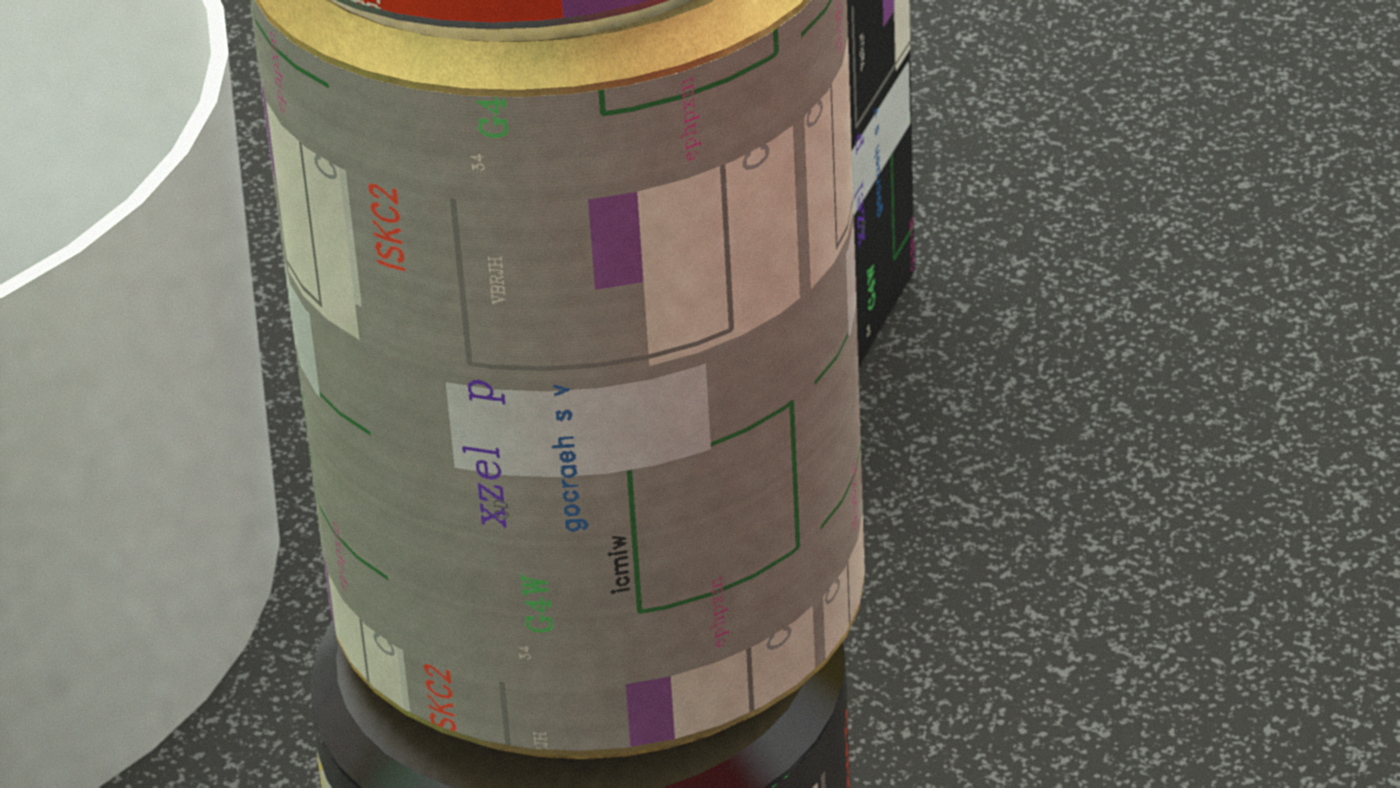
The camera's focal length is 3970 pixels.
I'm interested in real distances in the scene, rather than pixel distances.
- Measure point (1101, 671) to point (291, 421), straight line.
- 188 mm.
- how far away is point (170, 92) from point (59, 133)
- 47 mm.
- What's the distance to point (925, 30) from the camera position?
- 961 mm.
- What is the Euclidean distance between point (925, 30) and point (872, 50)?
- 147 mm.
- What's the depth to point (299, 417)?
- 842 mm.
- Say the depth of point (1101, 671).
- 761 mm.
